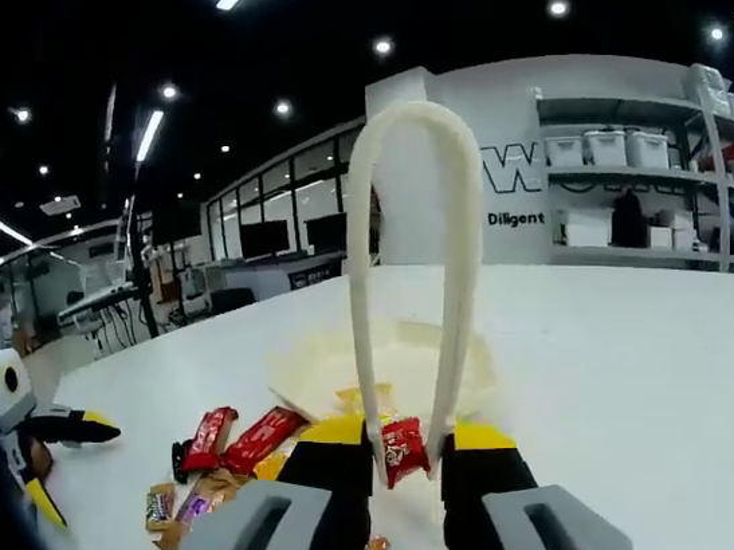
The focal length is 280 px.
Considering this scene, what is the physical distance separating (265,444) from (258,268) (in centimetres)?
241.8

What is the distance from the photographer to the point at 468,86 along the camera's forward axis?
7.240 ft

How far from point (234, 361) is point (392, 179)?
249.7 centimetres

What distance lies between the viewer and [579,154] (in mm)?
1415

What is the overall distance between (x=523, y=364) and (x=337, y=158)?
3921 millimetres

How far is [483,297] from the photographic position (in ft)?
1.773

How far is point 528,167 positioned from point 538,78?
0.945 meters

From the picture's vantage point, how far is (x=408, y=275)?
0.887 m

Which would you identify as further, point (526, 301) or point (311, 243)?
point (311, 243)

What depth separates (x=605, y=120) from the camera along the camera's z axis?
1.447 metres

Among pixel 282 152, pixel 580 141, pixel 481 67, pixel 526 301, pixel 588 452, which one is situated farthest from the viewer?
pixel 282 152

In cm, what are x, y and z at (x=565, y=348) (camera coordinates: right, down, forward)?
(23.5, 8.6, 27.0)

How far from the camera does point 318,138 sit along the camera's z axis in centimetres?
379.2

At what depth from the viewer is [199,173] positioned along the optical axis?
15.177 feet

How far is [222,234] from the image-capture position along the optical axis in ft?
17.324

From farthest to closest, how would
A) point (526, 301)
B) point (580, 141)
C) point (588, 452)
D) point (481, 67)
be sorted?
point (481, 67) > point (580, 141) > point (526, 301) > point (588, 452)

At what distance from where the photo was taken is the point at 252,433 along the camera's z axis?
0.610ft

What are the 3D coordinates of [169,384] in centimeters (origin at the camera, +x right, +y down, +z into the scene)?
(-28.0, 14.3, 30.2)

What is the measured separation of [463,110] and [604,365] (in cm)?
276.4

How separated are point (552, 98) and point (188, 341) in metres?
2.286

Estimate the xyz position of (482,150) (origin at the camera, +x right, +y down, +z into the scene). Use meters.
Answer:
(1.028, -1.168, 2.288)
